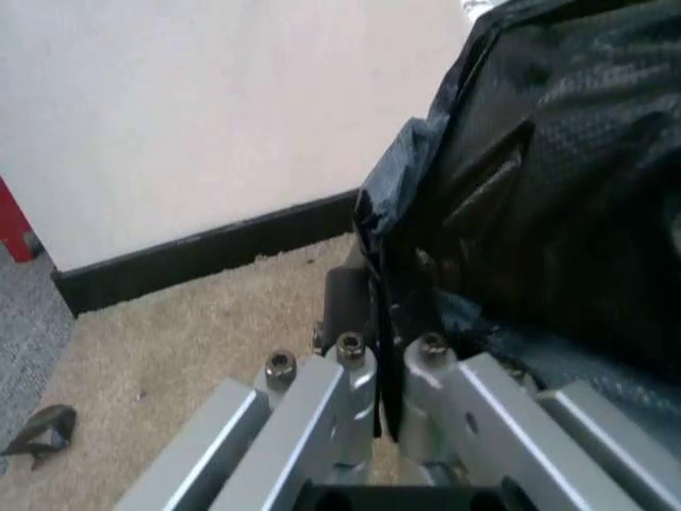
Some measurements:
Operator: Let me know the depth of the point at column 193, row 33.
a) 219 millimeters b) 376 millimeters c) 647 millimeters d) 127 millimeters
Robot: b
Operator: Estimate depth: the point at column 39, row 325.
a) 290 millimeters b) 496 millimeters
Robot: b
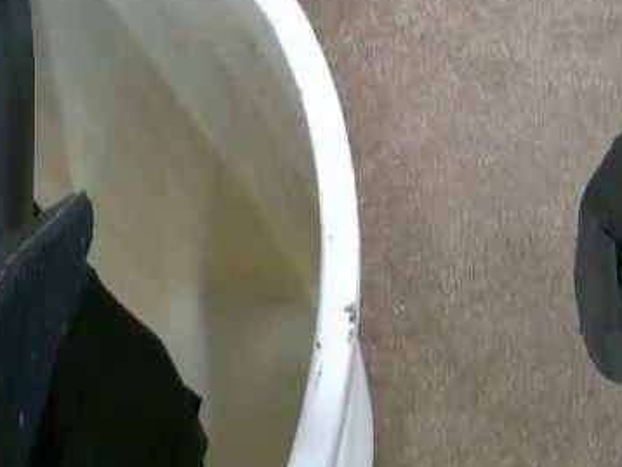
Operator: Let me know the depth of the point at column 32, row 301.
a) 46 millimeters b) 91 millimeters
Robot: b
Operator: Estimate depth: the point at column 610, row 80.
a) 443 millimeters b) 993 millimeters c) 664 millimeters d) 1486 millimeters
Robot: a
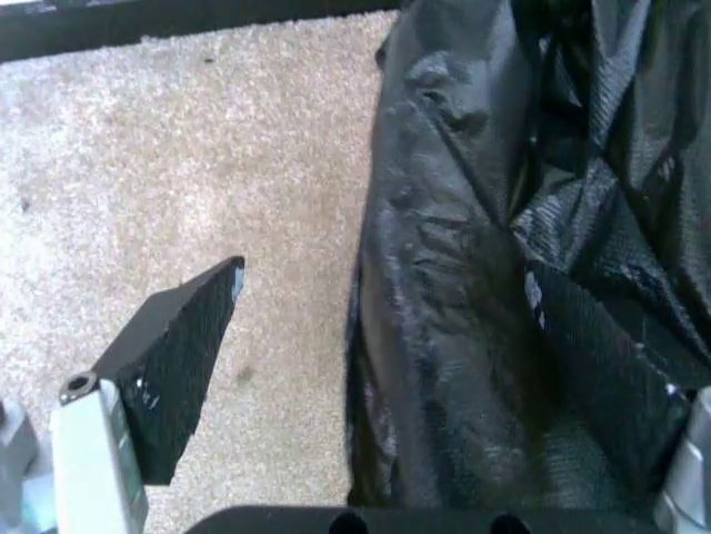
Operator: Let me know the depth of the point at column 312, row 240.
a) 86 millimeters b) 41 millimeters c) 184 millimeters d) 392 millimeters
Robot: d
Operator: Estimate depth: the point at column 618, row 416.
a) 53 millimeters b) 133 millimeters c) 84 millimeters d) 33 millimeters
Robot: c
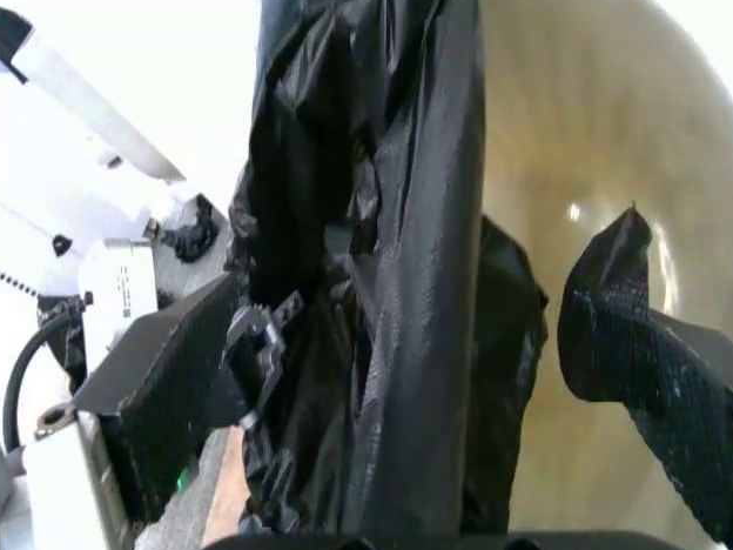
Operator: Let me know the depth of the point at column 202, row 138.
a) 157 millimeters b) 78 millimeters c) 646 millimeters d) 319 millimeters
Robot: c
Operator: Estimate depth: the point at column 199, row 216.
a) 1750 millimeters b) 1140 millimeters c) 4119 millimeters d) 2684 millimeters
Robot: b
